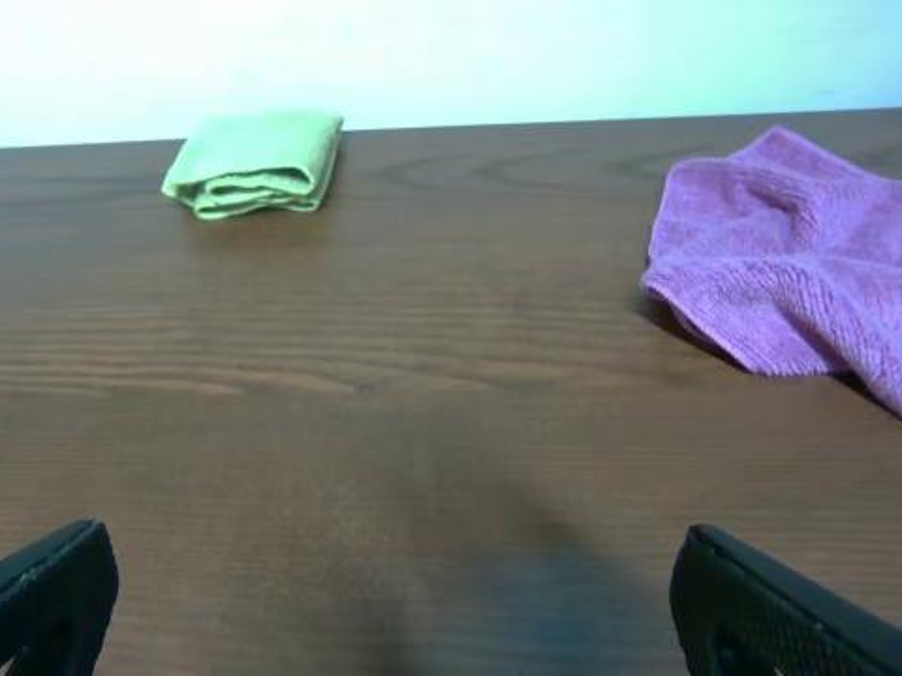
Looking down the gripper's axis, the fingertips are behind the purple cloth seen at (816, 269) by 23.8 cm.
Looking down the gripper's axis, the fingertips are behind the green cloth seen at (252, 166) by 39.1 cm.
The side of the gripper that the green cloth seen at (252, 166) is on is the left.
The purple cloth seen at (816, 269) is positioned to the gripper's right.
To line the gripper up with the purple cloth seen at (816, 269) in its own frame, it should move 23.1 cm to the right and 3.7 cm down.
